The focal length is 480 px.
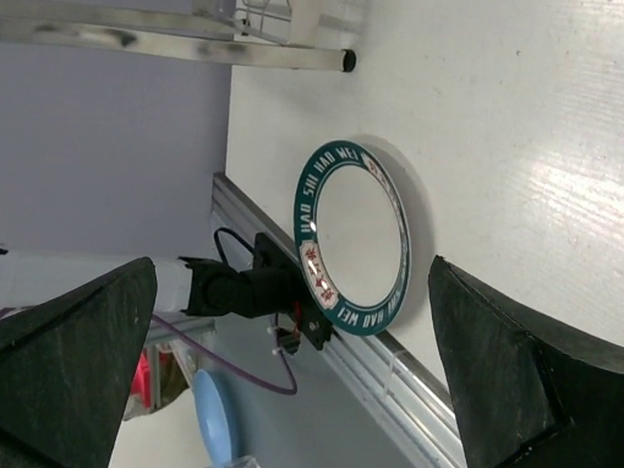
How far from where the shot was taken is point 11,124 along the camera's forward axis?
656mm

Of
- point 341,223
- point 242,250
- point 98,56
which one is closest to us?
point 341,223

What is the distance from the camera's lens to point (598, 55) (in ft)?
0.924

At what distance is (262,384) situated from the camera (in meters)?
0.671

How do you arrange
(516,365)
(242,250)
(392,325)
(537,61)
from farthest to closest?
(242,250) → (392,325) → (537,61) → (516,365)

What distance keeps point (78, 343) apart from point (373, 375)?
1.480 feet

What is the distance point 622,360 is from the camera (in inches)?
2.94

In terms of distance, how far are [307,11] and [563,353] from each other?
419mm

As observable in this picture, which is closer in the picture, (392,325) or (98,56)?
(392,325)

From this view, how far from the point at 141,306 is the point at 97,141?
2.195 feet

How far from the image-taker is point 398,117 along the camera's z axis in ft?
1.429

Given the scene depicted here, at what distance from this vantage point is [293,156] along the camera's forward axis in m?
0.612

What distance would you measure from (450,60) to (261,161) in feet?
1.208

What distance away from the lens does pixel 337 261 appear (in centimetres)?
54.4

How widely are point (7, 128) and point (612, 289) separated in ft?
2.398

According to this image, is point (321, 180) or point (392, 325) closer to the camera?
point (392, 325)

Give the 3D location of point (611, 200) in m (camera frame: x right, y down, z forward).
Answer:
(0.180, -0.020, 0.288)

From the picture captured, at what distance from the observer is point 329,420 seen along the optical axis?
0.617m

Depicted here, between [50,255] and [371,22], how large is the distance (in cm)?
39.2

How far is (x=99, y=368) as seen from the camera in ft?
0.371

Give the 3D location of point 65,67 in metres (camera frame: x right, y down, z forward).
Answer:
(-0.347, -0.233, 0.657)

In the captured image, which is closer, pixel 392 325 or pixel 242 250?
pixel 392 325

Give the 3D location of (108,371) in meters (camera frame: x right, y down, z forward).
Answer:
(-0.050, 0.033, 0.118)
